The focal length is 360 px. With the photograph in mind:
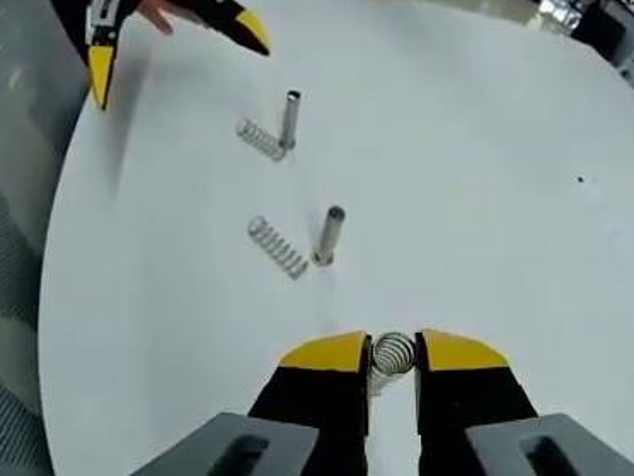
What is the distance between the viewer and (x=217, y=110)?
0.338m

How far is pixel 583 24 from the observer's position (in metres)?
2.959

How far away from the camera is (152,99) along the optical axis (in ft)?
1.092

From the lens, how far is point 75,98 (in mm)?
318

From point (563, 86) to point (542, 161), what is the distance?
301 mm

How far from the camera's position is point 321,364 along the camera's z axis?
9.2 centimetres

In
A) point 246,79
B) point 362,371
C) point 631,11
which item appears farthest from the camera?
point 631,11

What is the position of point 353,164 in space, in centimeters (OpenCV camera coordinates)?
(3.3, -6.8, 32.7)

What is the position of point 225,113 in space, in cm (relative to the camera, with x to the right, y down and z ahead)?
(-9.4, -12.0, 33.8)

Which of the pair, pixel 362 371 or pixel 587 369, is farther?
pixel 587 369

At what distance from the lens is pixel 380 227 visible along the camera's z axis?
295 millimetres

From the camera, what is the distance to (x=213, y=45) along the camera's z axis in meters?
0.401

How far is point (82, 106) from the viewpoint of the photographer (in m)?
0.327

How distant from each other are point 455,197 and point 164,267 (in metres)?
0.263

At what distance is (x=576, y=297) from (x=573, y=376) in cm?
8.4

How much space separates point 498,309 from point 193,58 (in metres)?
0.420

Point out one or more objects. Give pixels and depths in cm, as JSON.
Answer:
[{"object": "spring", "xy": [391, 354], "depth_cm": 12.2}]

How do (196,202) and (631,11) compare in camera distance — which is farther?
(631,11)
